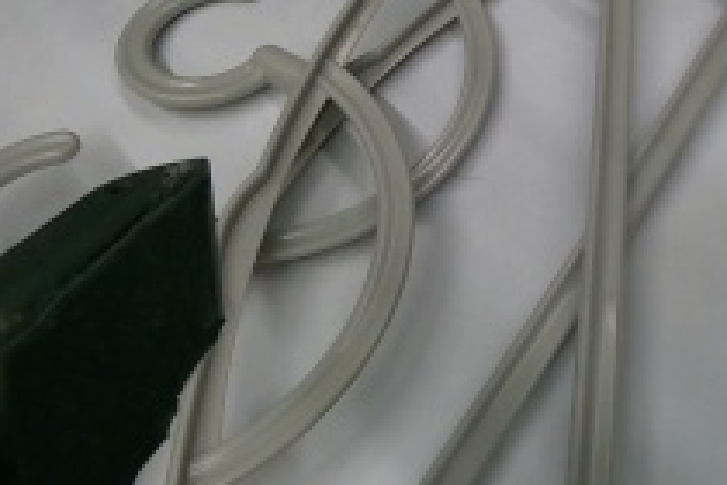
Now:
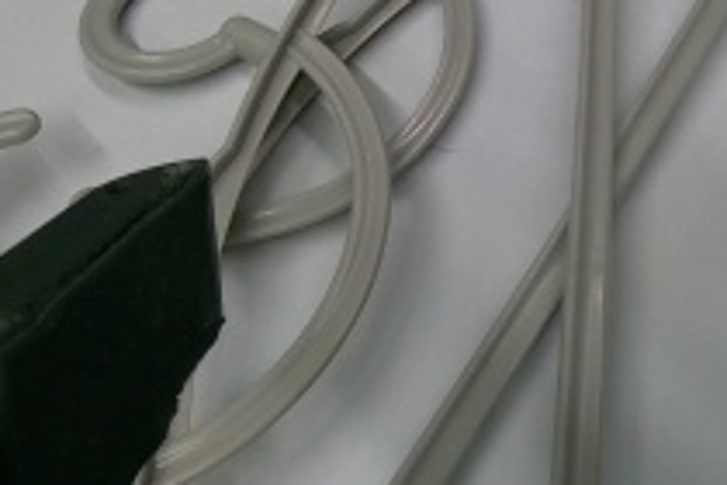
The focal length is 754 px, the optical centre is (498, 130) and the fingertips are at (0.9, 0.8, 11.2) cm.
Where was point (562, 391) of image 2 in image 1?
[576, 412]
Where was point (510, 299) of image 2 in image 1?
[527, 323]
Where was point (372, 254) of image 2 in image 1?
[396, 276]
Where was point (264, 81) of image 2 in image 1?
[295, 108]
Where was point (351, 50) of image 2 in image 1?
[376, 80]
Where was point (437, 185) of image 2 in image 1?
[458, 211]
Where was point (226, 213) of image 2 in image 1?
[257, 233]
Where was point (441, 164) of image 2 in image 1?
[462, 191]
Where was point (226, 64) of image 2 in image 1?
[255, 91]
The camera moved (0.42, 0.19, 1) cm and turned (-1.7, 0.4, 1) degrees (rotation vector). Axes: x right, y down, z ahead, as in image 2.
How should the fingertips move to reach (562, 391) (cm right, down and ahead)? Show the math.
In image 1: (576, 412)
Lens distortion: small
With the camera's turn undone = (576, 412) rotated by (1.7, -0.4, -1) degrees = (575, 385)
Disparity in x = 575 - 562 = 13 px
Pixels from centre = 575 - 498 = 77 px
Depth = (focal length × move right - pixels from centre × move ahead) / disparity = (754 × 0.42 - 77 × 1) / 13 = (316.68 - 77) / 13 = 239.68 / 13 = 18.4 cm
Right of the camera = (x - centre x) × depth / focal length = (562 - 498) × 18.4 / 754 = 1.6 cm
Down from the camera = (y - centre y) × depth / focal length = (391 - 130) × 18.4 / 754 = 6.4 cm
Offset = (right, down, depth) - fingertips = (1.6, 6.4, 18.4) - (0.9, 0.8, 11.2) = (0.7, 5.6, 7.2) cm
Between the fingers? no
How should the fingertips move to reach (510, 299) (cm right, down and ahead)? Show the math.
In image 1: (527, 323)
Lens distortion: small
With the camera's turn undone = (527, 323) rotated by (1.7, -0.4, -1) degrees = (525, 299)
Disparity in x = 525 - 510 = 15 px
Pixels from centre = 525 - 498 = 27 px
Depth = (focal length × move right - pixels from centre × move ahead) / disparity = (754 × 0.42 - 27 × 1) / 15 = (316.68 - 27) / 15 = 289.68 / 15 = 19.3 cm
Right of the camera = (x - centre x) × depth / focal length = (510 - 498) × 19.3 / 754 = 0.3 cm
Down from the camera = (y - centre y) × depth / focal length = (299 - 130) × 19.3 / 754 = 4.3 cm
Offset = (right, down, depth) - fingertips = (0.3, 4.3, 19.3) - (0.9, 0.8, 11.2) = (-0.6, 3.5, 8.1) cm
Between the fingers? no
